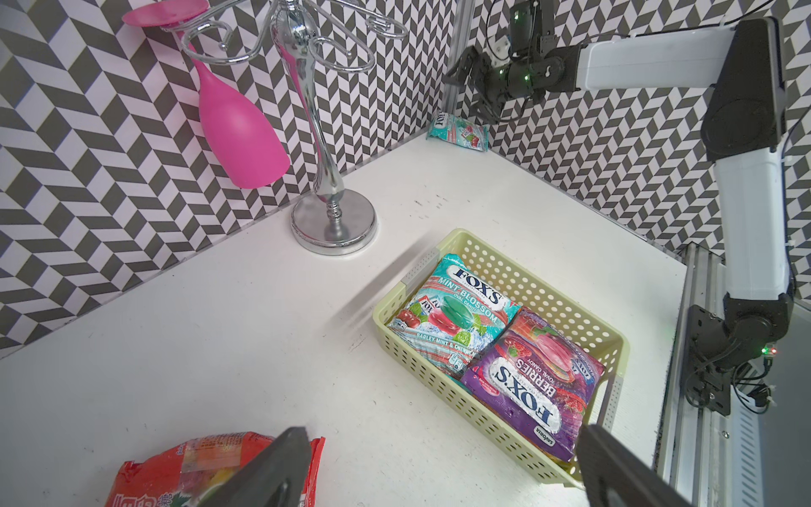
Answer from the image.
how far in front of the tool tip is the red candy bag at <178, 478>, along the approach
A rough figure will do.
approximately 9 centimetres

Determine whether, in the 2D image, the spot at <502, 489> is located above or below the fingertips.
below

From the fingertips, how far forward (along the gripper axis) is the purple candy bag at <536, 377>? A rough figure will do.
approximately 19 centimetres

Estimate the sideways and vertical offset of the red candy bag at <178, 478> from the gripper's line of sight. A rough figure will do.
left by 23 centimetres and down by 18 centimetres

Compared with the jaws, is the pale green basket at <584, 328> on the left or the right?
right

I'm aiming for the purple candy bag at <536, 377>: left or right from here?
right

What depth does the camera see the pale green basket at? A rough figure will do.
approximately 42 centimetres

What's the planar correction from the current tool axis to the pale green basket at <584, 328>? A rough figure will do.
right by 23 centimetres and down by 17 centimetres

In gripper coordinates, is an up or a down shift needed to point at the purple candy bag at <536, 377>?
down

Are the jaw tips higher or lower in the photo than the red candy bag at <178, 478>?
higher

